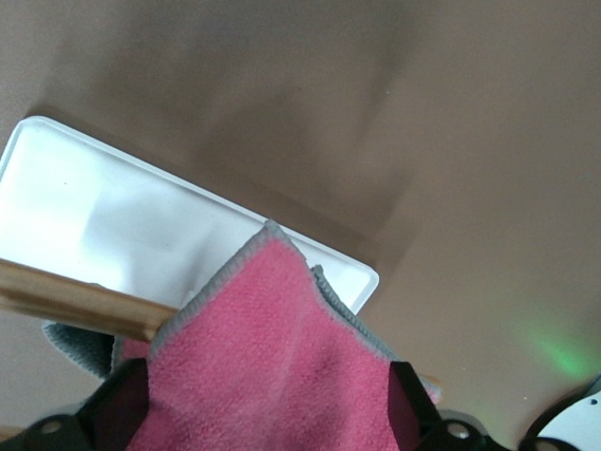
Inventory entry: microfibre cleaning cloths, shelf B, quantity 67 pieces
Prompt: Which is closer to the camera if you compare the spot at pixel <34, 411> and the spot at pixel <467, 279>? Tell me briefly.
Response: It looks like the spot at pixel <34, 411> is nearer.

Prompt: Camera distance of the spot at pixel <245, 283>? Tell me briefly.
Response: About 16.6 centimeters.

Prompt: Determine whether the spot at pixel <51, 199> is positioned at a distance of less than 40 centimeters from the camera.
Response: yes

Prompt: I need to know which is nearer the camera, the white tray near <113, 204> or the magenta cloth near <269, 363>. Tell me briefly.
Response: Looks like the magenta cloth.

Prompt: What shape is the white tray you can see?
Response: The white tray is rectangular with rounded corners.

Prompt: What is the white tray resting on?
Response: A brown surface

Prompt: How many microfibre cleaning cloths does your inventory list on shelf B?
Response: 67 pieces

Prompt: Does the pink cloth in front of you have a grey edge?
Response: Yes, it does.

